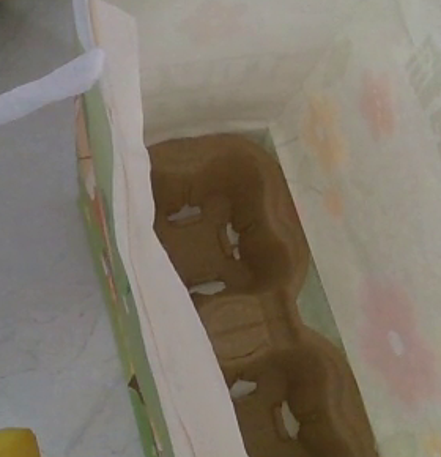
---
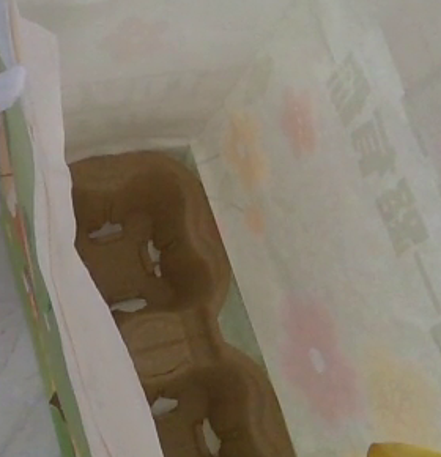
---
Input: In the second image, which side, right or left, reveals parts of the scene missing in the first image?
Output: right
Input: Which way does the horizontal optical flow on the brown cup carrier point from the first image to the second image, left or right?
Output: left
